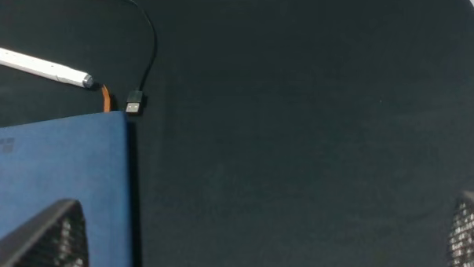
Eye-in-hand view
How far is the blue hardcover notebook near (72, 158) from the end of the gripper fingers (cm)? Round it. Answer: 32cm
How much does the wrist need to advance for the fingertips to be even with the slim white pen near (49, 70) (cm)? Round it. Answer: 38cm
